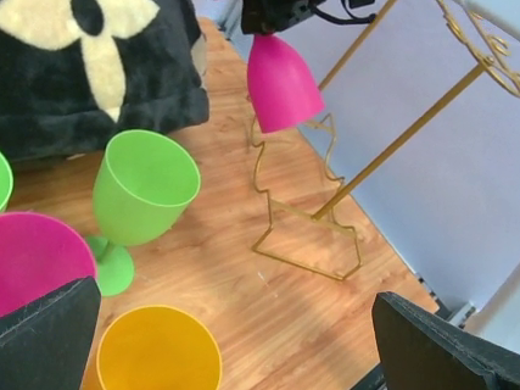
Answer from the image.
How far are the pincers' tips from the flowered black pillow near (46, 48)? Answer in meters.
Around 0.326 m

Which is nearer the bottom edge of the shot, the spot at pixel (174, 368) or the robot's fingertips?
The spot at pixel (174, 368)

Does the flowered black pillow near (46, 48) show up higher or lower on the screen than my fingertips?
Higher

